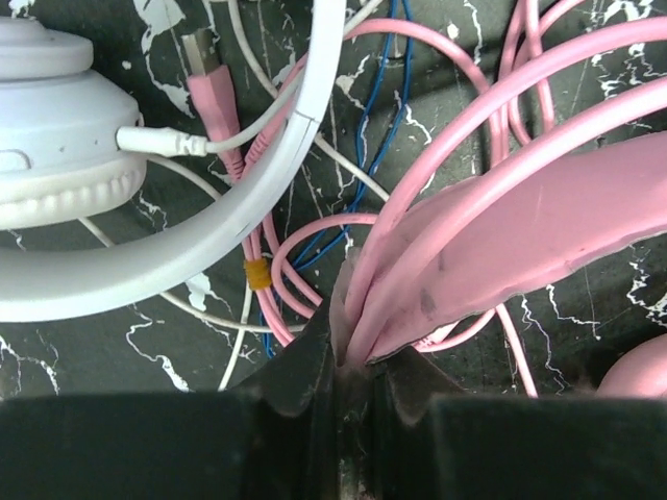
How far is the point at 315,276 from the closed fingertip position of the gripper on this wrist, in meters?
0.050

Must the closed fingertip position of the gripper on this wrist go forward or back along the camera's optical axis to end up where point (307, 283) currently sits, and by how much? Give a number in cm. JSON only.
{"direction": "forward", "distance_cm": 4.9}

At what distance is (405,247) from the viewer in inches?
4.08

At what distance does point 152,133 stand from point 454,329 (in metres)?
0.150

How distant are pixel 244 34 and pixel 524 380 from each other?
7.71 inches

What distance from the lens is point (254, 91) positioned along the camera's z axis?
0.160m

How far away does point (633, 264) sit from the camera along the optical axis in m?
0.188

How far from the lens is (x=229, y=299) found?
0.669ft

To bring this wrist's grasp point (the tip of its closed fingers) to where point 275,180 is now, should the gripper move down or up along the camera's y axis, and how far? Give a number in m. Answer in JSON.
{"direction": "up", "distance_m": 0.037}

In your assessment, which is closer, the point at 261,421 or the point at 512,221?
the point at 261,421

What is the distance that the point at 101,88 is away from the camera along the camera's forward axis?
0.127m

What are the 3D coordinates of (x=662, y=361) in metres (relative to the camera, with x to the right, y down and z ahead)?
(0.144, 0.049, 0.186)

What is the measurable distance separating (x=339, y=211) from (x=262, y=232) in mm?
33

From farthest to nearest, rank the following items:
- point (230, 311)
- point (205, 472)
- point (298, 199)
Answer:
point (230, 311) > point (298, 199) > point (205, 472)

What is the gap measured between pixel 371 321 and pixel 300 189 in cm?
9.3

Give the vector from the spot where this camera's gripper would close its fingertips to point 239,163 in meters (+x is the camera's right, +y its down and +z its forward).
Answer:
(-0.041, -0.050, 0.016)

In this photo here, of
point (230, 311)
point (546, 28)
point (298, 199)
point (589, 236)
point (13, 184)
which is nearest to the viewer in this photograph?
point (589, 236)

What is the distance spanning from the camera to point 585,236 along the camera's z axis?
8.2cm

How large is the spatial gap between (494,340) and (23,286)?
7.40 inches

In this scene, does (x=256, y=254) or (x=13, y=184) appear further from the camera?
(x=256, y=254)

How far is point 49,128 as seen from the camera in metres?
0.108

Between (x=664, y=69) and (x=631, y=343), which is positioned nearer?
(x=664, y=69)

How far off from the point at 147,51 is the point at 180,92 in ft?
0.052

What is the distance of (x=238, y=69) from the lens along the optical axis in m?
0.157

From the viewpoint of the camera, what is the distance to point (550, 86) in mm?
155

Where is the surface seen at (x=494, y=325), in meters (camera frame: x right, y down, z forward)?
(0.075, 0.035, 0.206)

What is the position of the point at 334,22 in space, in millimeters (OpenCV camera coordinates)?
(0, -52, 103)
